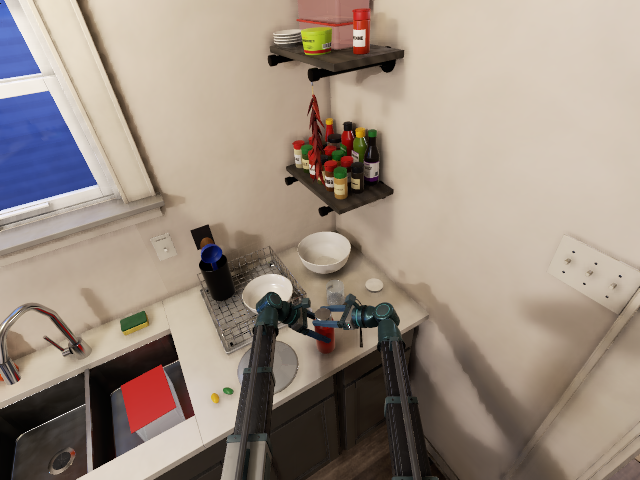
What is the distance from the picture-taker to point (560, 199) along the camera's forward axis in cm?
74.7

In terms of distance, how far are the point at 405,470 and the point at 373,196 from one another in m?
0.816

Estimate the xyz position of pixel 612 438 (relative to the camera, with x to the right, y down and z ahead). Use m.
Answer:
(0.699, 0.474, 0.823)

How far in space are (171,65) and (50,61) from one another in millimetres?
310

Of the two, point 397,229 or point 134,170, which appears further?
point 397,229

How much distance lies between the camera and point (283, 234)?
164.7cm

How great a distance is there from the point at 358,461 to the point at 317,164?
60.72 inches

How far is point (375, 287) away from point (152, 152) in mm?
985

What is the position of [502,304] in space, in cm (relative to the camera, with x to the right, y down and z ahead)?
(52.8, 18.7, 99.8)

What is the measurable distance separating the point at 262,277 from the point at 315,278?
24.1cm

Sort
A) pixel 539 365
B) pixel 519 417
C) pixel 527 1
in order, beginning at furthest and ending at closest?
pixel 519 417 → pixel 539 365 → pixel 527 1

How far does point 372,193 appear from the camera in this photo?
1.239 meters

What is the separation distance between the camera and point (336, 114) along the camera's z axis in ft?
4.627

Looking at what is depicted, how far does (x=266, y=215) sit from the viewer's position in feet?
5.055

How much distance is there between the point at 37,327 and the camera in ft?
4.184

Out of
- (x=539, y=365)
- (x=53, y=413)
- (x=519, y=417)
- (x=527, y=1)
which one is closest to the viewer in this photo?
(x=527, y=1)

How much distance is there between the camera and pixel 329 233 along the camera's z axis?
1635 mm

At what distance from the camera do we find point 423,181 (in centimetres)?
110.2

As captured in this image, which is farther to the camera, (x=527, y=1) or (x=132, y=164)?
(x=132, y=164)

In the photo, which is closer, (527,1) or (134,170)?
(527,1)

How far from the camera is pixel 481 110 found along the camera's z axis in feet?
2.741

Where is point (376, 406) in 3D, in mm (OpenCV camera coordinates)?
(268, 788, 1632)

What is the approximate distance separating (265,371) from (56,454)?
0.952 m
